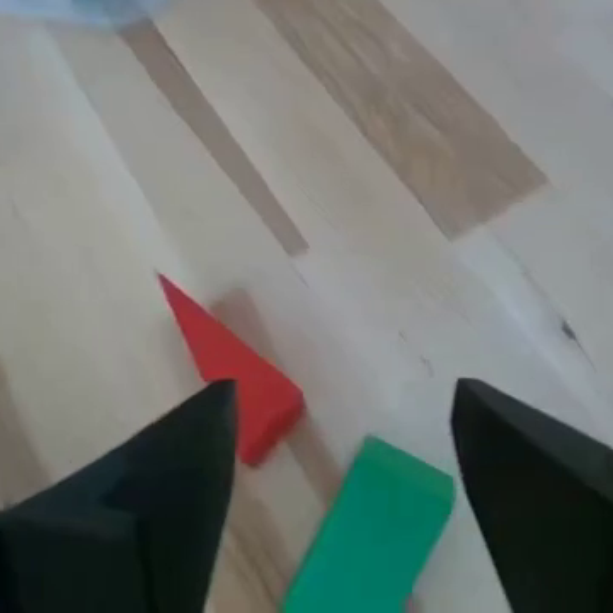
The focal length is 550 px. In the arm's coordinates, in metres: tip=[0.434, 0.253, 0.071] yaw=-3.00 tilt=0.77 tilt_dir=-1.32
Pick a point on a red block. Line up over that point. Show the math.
Red block: pixel (227, 360)
Spot straight below the gripper: (353, 447)
Offset right in the image ≈ -0.033 m
Offset up in the image ≈ 0.021 m
Image right, in the arm's axes = (cos(yaw), sin(yaw)) = (cos(-3.00), sin(-3.00)) = (-0.990, -0.141)
Image up, in the arm's axes = (-sin(yaw), cos(yaw)) = (0.141, -0.990)
Move = offset right · image right + offset up · image up = -0.033 · (-0.990, -0.141) + 0.021 · (0.141, -0.990) = (0.036, -0.016) m
New position = tip + move = (0.434, 0.253) + (0.036, -0.016) = (0.470, 0.237) m
Length of the move = √(0.036² + (-0.016)²) = 0.039 m
Lined up to begin with (within 0.02 m)? 0.039 ≥ 0.02, so no
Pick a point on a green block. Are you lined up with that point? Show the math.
Green block: pixel (378, 535)
Spot straight below the gripper: (353, 447)
Offset right in the image ≈ 0.006 m
Offset up in the image ≈ -0.024 m
Image right, in the arm's axes = (cos(yaw), sin(yaw)) = (cos(-3.00), sin(-3.00)) = (-0.990, -0.141)
Image up, in the arm's axes = (-sin(yaw), cos(yaw)) = (0.141, -0.990)
Move = offset right · image right + offset up · image up = 0.006 · (-0.990, -0.141) + (-0.024) · (0.141, -0.990) = (-0.009, 0.023) m
New position = tip + move = (0.434, 0.253) + (-0.009, 0.023) = (0.425, 0.276) m
Length of the move = √((-0.009)² + 0.023²) = 0.025 m
Lined up (within 0.02 m)? 0.025 ≥ 0.02, so no
